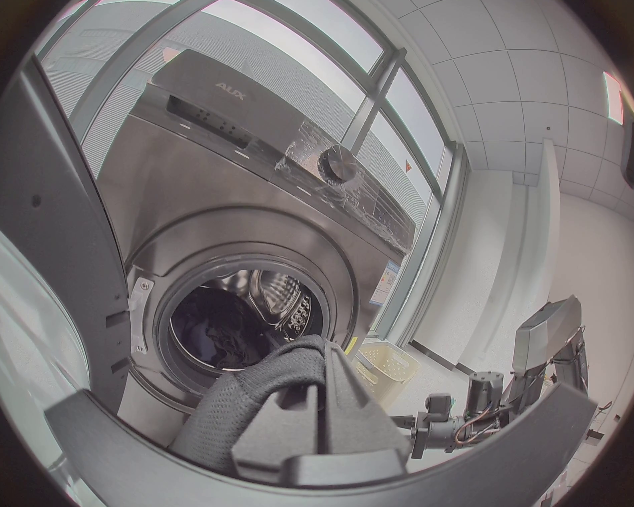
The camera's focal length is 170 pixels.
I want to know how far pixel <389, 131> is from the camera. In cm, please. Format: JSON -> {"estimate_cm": 130.6}
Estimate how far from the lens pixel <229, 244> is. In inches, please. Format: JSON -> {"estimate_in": 8.7}
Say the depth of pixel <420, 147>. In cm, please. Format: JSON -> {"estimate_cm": 157.0}
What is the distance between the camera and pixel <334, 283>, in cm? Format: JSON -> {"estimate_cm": 33.0}
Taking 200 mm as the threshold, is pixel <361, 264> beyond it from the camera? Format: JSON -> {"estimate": true}
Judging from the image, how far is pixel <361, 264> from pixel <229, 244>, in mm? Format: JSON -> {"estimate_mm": 242}
